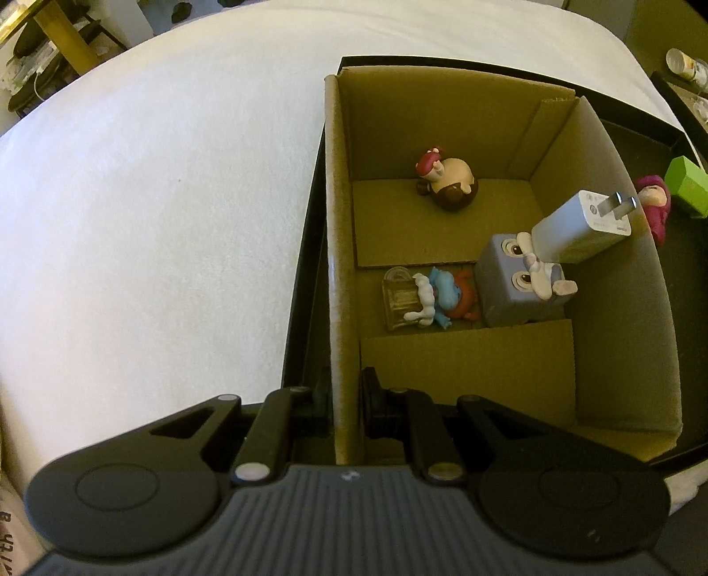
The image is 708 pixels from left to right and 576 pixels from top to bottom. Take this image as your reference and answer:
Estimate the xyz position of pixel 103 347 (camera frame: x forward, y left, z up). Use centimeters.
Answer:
(20.2, 18.7, -3.9)

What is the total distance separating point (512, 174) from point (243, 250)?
18.6 cm

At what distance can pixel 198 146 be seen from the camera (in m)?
0.24

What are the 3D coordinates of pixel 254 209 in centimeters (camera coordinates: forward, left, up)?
(21.7, 6.4, 6.0)

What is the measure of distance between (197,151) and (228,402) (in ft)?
0.78

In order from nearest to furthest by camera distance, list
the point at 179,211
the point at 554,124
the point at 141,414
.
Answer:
the point at 554,124, the point at 141,414, the point at 179,211

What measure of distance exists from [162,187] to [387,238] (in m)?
0.19

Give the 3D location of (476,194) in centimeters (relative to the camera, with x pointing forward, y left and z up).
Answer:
(19.3, -8.2, 6.4)

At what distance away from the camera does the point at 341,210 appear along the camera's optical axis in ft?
0.35

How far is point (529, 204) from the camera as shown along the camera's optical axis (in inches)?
7.46

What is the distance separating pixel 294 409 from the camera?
0.09 metres

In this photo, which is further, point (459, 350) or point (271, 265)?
point (271, 265)

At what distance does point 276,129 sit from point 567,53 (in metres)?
0.35

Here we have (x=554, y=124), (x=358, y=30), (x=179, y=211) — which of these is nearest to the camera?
(x=554, y=124)

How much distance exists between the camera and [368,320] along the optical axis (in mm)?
175

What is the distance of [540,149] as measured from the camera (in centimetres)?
16.5

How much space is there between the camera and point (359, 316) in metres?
0.18

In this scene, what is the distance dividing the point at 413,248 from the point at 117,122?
36.8cm

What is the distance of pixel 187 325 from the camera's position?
198 millimetres

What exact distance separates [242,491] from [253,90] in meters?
0.32

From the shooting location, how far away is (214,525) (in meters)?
0.04

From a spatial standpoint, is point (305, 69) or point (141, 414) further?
point (305, 69)

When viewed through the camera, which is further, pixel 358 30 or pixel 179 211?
pixel 358 30
